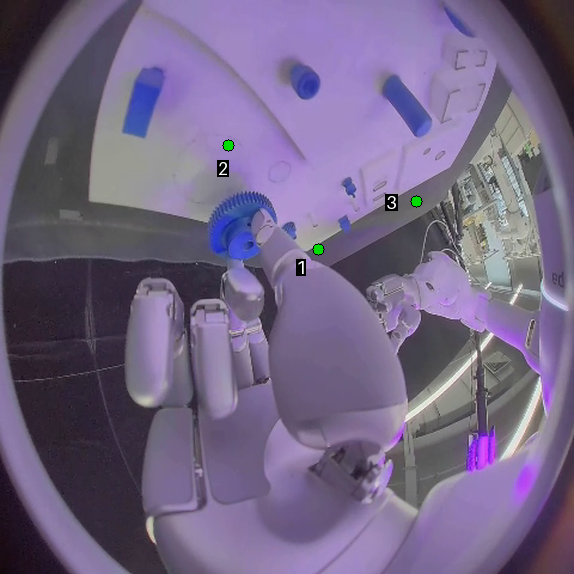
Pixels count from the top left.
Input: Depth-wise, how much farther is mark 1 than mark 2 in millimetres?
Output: 329 millimetres
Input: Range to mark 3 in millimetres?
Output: 325 millimetres
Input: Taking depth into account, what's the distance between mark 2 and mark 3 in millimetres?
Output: 480 millimetres
